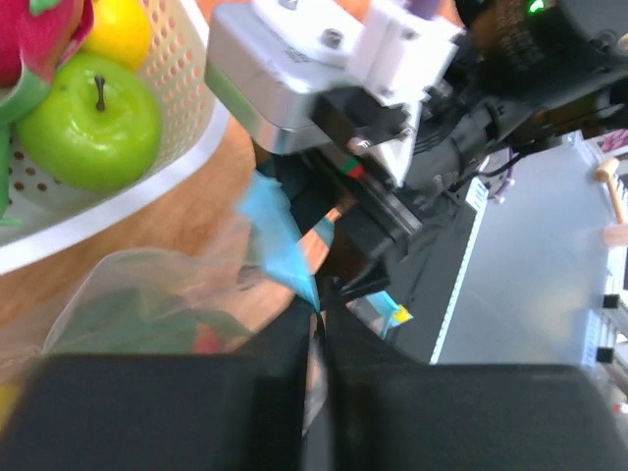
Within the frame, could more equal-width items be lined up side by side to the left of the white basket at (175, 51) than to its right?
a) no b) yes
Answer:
a
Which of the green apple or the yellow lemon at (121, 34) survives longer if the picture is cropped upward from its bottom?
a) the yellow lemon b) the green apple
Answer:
a
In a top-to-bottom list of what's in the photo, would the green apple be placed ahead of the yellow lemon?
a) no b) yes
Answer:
a
